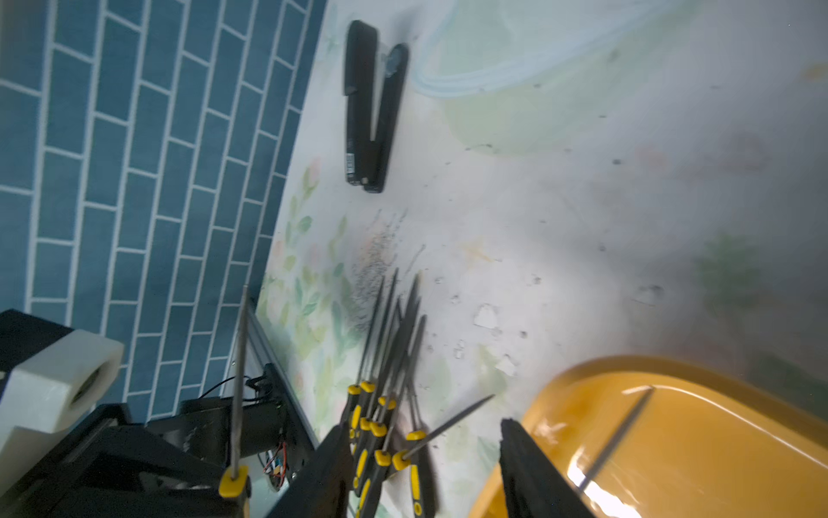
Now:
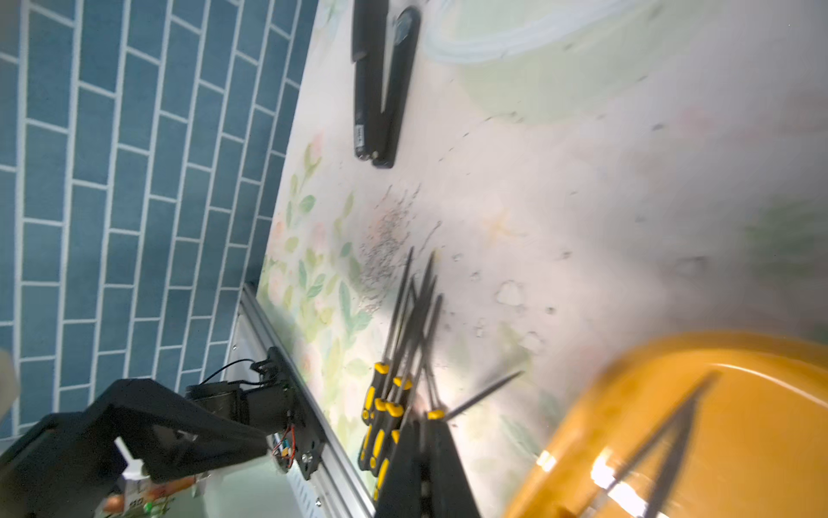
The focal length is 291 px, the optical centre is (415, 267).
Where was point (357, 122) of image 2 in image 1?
[348, 150]
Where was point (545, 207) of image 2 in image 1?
[518, 234]
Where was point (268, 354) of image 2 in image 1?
[264, 370]
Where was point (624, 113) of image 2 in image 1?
[587, 148]
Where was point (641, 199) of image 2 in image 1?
[603, 229]
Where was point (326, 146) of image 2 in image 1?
[323, 169]
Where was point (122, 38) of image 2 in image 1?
[136, 71]
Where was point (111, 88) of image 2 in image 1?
[124, 117]
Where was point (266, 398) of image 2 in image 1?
[260, 415]
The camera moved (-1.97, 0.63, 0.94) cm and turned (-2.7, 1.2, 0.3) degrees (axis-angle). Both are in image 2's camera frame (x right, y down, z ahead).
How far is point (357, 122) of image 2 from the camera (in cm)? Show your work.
Match in image 1: (348, 150)
Lens distortion: small, but non-square pixels can throw off triangulation
Depth by eye ≈ 29.0 cm
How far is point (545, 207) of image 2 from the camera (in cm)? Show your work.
Match in image 1: (518, 234)
Lens distortion: small
With the camera's turn undone = (518, 234) rotated by (2.7, -1.2, -0.3) degrees = (512, 220)
Disparity in x = 512 - 545 = -33 px
Pixels from centre = 512 - 415 = 97 px
Depth = (focal length · move right - pixels from centre · move ahead) / disparity = (291 · (-1.97) - 97 · 0.94) / (-33) = (-573.27 - 91.18) / (-33) = -664.45 / (-33) = 20.1 cm
